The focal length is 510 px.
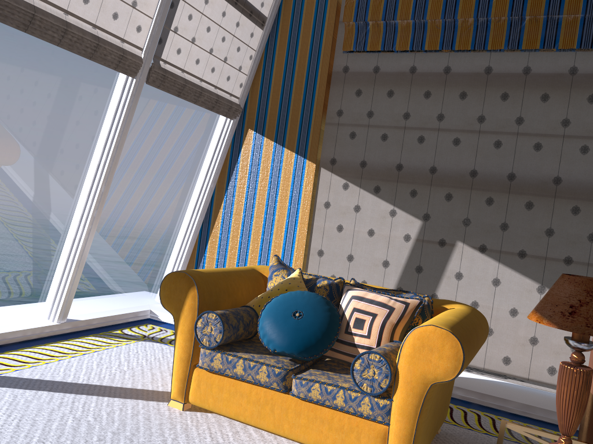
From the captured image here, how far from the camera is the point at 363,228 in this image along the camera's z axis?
4850 mm

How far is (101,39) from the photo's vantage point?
11.9 ft

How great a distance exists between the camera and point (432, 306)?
3.23 m

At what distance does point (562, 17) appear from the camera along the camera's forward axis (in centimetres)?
414

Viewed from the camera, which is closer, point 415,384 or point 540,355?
point 415,384

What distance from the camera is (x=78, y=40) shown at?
3.47 metres

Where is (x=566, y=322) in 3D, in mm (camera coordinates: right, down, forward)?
(1042, 385, 2071)

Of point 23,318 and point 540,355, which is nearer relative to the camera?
point 540,355

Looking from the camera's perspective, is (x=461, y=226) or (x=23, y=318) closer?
(x=461, y=226)

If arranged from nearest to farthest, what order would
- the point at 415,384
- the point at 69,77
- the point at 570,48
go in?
the point at 415,384
the point at 570,48
the point at 69,77

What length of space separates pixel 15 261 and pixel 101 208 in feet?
78.6

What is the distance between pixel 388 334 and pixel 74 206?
86.5 ft

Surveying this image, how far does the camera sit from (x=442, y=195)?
15.0 ft

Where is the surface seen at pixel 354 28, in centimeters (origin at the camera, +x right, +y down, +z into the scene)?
(45, -189, 488)

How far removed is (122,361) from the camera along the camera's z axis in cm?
379

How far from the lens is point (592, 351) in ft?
8.69

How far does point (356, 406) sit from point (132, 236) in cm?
2782

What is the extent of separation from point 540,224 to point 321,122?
7.22ft

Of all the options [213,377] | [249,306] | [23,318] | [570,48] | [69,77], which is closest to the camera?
[213,377]

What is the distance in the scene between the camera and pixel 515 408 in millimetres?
3848

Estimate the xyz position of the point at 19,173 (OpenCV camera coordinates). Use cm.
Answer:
(-1354, -253, 2414)

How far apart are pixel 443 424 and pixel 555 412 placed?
0.97 metres

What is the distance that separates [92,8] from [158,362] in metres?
2.58
